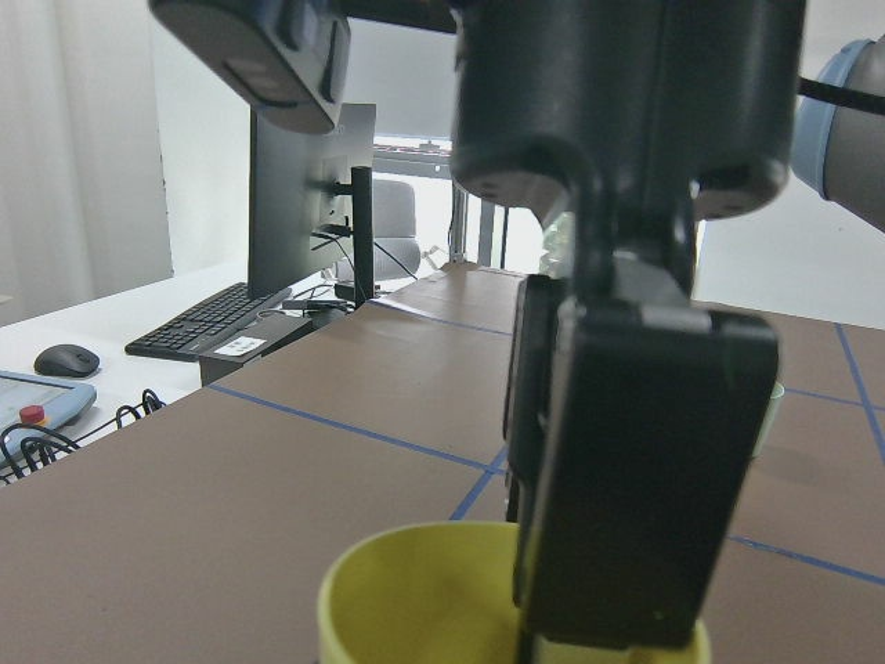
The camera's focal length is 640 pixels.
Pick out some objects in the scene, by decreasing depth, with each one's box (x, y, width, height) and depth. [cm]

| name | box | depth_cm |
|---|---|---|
| black keyboard | [124, 282, 166, 79] | 120.5 |
| black computer monitor | [248, 104, 128, 193] | 103.7 |
| black computer mouse | [33, 344, 67, 34] | 98.8 |

